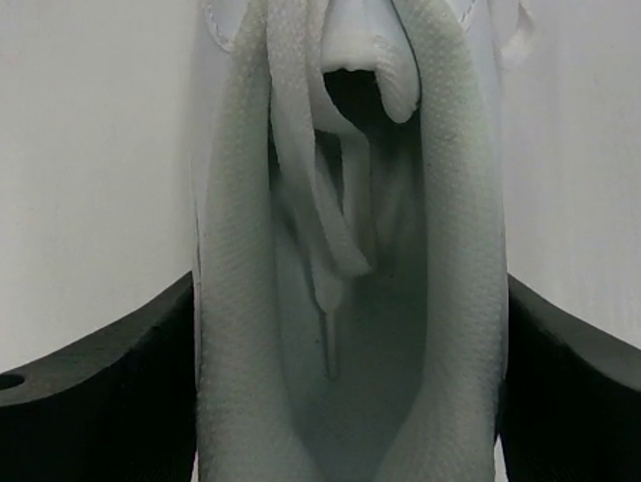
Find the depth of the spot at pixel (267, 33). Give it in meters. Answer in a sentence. The z-distance from the camera to the spot at pixel (267, 33) is 0.09m.
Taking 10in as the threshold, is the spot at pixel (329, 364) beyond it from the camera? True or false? False
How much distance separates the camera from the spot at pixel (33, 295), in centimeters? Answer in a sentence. In camera coordinates, the spot at pixel (33, 295) has a depth of 21cm.
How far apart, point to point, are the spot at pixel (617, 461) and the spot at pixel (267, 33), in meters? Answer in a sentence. distance from the spot at pixel (617, 461) to the spot at pixel (267, 33) is roughly 0.08m
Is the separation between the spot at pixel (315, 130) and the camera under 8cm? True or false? False
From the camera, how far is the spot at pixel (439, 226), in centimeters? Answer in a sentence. The spot at pixel (439, 226) appears at a camera distance of 9cm.
